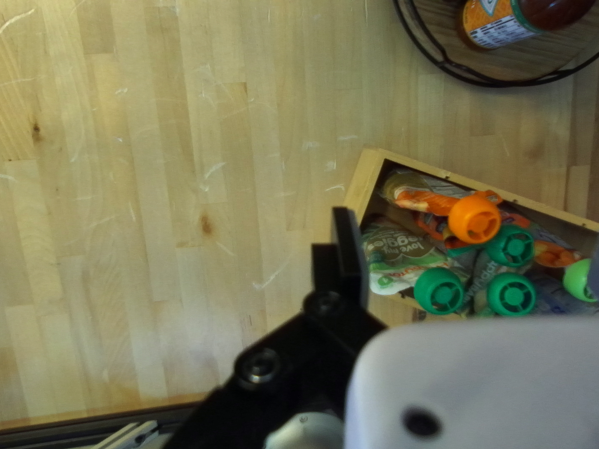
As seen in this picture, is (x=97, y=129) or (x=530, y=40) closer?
(x=97, y=129)

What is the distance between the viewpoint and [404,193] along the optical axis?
0.347 meters

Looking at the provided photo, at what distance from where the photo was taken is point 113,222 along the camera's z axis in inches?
16.68

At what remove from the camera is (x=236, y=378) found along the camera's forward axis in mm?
104

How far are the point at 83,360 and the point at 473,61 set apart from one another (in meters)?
0.497

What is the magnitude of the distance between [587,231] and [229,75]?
1.277ft

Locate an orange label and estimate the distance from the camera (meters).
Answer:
[496, 22], 0.327 meters

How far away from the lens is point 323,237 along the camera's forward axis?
1.496ft

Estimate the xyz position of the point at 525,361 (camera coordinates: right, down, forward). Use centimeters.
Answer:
(4.2, 2.5, 8.0)

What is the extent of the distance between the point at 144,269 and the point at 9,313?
137 mm

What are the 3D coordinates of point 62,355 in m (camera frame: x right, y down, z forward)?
(-0.242, 0.134, 0.448)

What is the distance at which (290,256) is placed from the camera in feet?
1.496

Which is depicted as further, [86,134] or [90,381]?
[90,381]

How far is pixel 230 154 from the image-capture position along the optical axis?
0.423 m

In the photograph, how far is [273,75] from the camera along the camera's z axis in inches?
16.19

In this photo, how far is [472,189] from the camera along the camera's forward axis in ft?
1.266

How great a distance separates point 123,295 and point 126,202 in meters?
0.096

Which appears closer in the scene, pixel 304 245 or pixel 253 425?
pixel 253 425
